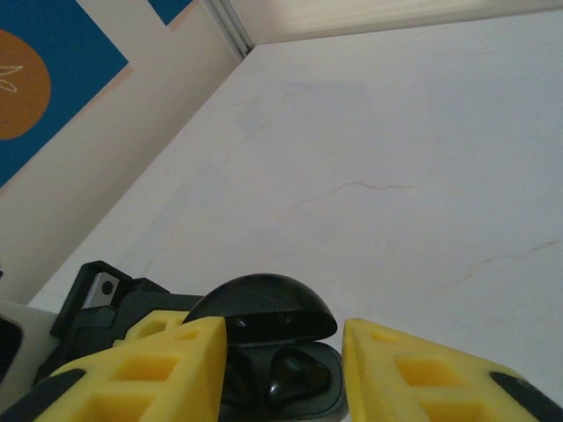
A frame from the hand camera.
Q1. Could you work out how far sideways the hand has to go to line up with the open case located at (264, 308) in inches?
A1. 0.2 to the left

Q2. Distance of the black earbud from the gripper fingertips in inches? Number only.
A2. 0.5

